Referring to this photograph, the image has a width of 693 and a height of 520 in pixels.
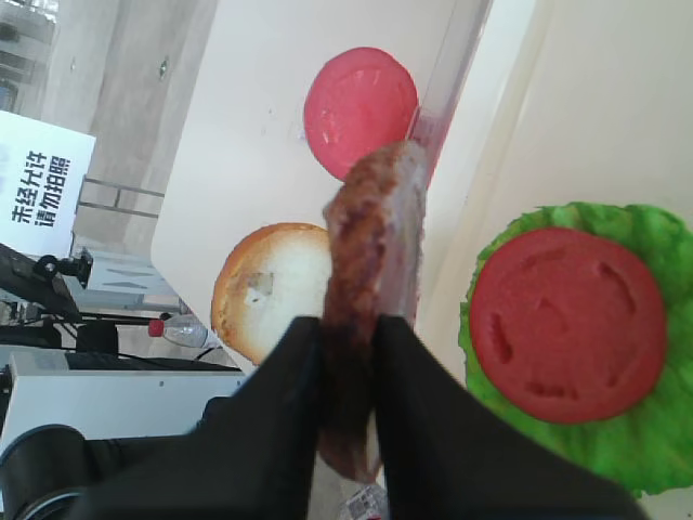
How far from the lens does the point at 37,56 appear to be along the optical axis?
4.37 m

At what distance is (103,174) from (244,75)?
13.854 feet

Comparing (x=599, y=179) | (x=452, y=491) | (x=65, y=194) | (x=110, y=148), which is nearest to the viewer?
(x=452, y=491)

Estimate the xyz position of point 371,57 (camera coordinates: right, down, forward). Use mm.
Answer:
(13, -108, 311)

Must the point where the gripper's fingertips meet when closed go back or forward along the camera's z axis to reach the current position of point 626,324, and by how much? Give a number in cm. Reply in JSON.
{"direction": "forward", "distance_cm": 7.9}

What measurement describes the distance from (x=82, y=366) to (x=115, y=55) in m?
4.30

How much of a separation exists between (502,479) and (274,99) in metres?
0.50

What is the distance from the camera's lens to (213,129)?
62.0 cm

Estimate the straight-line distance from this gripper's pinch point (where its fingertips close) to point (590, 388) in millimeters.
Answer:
130

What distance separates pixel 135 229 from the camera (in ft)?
12.16

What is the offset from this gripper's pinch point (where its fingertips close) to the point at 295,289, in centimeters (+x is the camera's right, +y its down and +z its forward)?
(-3.4, 0.5, 21.3)

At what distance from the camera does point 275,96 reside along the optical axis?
51.8cm

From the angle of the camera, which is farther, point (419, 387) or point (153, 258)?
point (153, 258)

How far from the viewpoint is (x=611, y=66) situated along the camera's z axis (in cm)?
25.2

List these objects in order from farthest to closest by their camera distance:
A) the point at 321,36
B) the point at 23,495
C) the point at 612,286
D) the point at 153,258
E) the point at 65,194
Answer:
the point at 65,194 → the point at 153,258 → the point at 321,36 → the point at 23,495 → the point at 612,286

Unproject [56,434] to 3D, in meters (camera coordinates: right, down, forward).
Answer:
(-0.226, 0.149, 0.412)

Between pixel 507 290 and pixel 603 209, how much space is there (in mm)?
53

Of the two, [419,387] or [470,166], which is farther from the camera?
[470,166]

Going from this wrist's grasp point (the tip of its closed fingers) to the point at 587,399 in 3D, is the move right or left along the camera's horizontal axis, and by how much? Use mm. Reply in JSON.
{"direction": "right", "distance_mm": 93}

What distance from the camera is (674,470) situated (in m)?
0.19

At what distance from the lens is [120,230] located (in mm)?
3627

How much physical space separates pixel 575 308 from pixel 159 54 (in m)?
4.26

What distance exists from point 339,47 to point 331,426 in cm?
38.2

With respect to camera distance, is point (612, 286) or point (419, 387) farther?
point (612, 286)

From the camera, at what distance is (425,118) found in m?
0.33

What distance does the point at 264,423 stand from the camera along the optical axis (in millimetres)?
75

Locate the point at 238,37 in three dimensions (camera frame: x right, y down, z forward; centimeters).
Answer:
(-12.6, -23.3, 60.3)
